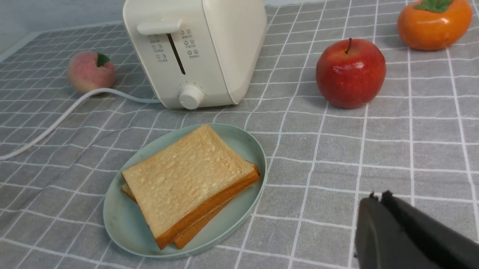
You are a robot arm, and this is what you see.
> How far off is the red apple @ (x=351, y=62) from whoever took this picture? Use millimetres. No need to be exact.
380 mm.
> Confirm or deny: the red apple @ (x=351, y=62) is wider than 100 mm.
No.
